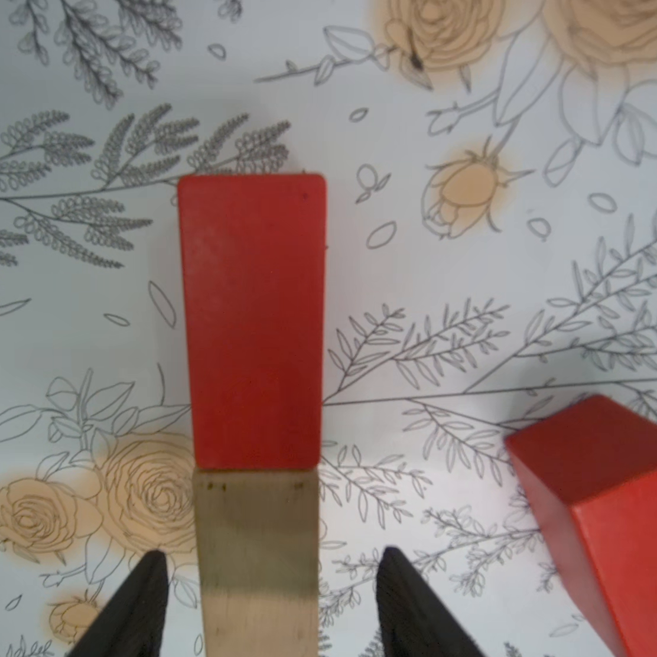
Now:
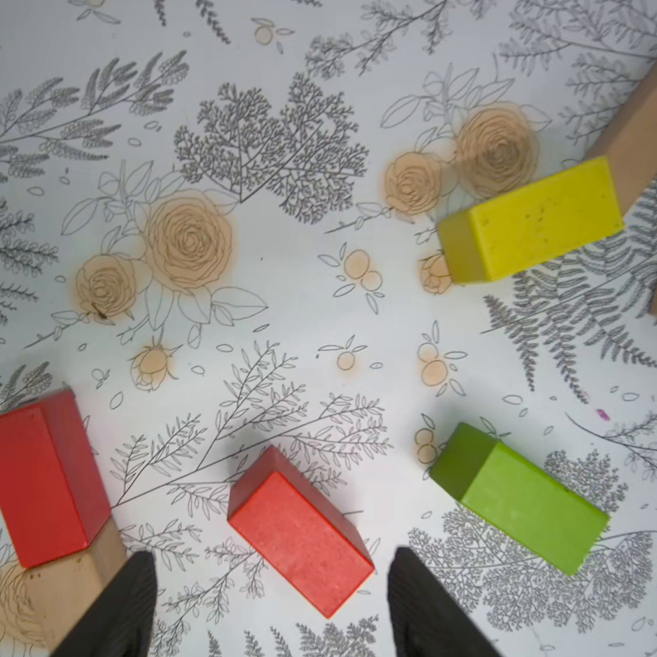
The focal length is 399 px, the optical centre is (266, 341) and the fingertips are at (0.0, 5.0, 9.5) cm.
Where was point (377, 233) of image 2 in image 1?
out of view
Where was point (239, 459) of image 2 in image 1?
[537, 398]
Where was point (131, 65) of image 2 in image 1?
out of view
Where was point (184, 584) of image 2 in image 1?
[374, 545]
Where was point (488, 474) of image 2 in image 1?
out of view
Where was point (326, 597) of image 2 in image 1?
out of view
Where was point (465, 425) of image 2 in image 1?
out of view
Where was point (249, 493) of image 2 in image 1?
[618, 473]
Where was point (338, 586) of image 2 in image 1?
out of view
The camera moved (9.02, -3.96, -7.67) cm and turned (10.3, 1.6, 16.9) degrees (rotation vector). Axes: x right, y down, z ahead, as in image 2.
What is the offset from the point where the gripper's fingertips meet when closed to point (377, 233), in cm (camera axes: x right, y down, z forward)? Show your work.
Match in image 1: out of view, so can't triangulate
Depth ≈ 18.4 cm
Right of the camera ≈ 5.1 cm
Down from the camera ≈ -4.7 cm
Offset = (right, down, depth) - fingertips = (5.1, -4.7, 18.4) - (0.0, 5.0, 9.5) = (5.1, -9.7, 8.9) cm
If I closed now, would that point be between the fingertips? no
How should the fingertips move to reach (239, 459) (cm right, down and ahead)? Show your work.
Match in image 1: (537, 398)
Lens distortion: small
Without the rotation = (537, 398) rotated by (-10.3, -1.6, -16.9) degrees = (543, 389)
Shift in x = 543 - 239 = 304 px
Pixels from centre = 543 - 266 = 277 px
Depth = (focal length × move right - pixels from centre × move ahead) / shift = (399 × 9.02 - 277 × (-7.67)) / 304 = (3598.98 - (-2124.59)) / 304 = 5723.57 / 304 = 18.8 cm
Right of the camera ≈ -1.3 cm
Down from the camera ≈ 5.2 cm
Offset = (right, down, depth) - fingertips = (-1.3, 5.2, 18.8) - (0.0, 5.0, 9.5) = (-1.3, 0.2, 9.3) cm
If I closed now, would that point be between the fingertips? no
